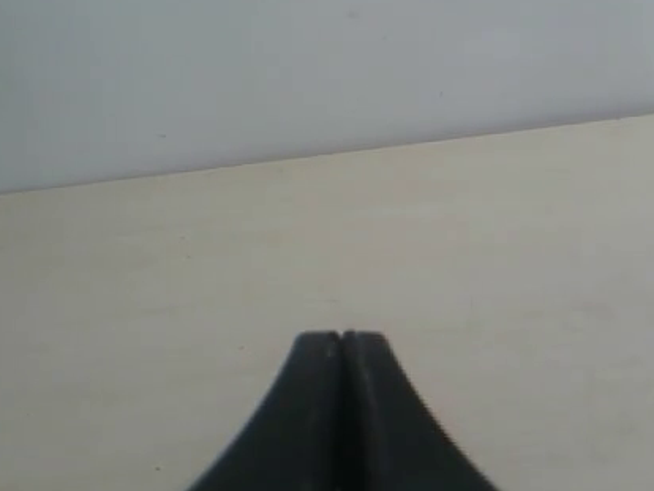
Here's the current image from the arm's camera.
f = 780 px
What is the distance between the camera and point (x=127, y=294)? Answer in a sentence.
I'd estimate 52.1cm.
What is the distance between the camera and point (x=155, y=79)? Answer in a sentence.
I'd estimate 65.5cm.
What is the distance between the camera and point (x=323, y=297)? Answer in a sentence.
I'd estimate 50.0cm.
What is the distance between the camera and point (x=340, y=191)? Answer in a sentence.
I'd estimate 62.9cm.
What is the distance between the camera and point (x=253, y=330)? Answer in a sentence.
I'd estimate 47.6cm.
